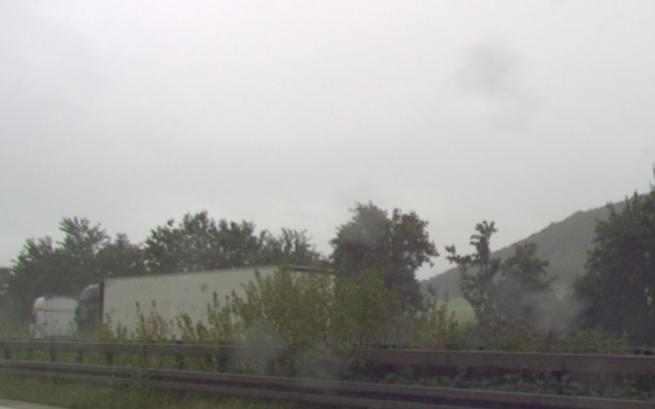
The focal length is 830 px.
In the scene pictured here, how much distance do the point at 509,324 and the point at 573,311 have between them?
28.5 metres

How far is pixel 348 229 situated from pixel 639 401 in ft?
133

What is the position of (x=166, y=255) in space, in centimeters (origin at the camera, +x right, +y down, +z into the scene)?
(-1073, 350, 5945)

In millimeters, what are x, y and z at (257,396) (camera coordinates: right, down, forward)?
(-979, 2660, 11917)

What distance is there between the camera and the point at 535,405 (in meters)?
8.07

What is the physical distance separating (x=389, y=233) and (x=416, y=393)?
36.2 m

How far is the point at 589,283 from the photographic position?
3606 cm

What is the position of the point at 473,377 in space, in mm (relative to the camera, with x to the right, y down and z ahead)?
(1665, 1918, 9260)

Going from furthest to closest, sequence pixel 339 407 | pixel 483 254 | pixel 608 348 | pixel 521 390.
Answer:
pixel 483 254 → pixel 339 407 → pixel 521 390 → pixel 608 348

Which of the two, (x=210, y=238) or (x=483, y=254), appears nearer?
(x=483, y=254)

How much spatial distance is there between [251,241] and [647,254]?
31.9 m

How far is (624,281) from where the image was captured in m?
32.8

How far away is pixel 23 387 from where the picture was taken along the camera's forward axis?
736 inches

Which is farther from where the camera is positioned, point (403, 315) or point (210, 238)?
point (210, 238)

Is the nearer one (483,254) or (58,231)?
(483,254)

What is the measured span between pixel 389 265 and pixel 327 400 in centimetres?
3423

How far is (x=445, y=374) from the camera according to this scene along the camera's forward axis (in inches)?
372

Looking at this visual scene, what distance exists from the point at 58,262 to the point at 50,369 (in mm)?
60675

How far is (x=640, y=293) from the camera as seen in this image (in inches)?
1280

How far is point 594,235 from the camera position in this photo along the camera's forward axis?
3618 centimetres

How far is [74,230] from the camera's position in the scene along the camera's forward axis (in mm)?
77809

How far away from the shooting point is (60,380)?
17.3 metres

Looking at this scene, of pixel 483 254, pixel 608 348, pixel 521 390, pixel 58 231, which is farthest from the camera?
pixel 58 231
